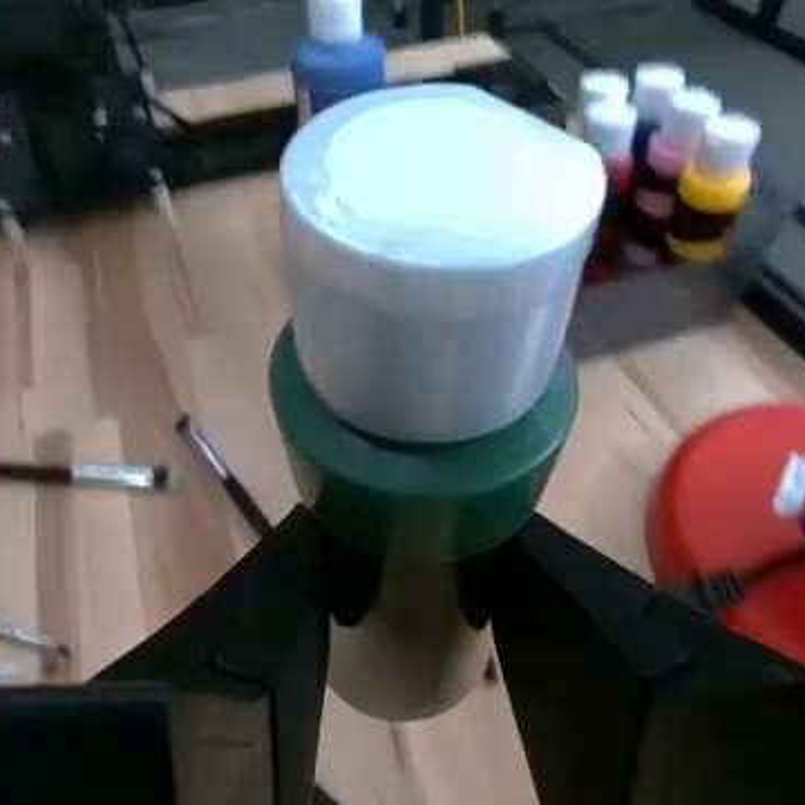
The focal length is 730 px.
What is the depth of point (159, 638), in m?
0.065
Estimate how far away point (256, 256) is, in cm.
49.0
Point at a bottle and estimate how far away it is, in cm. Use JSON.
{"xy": [341, 57], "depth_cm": 37.0}
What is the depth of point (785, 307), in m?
0.401
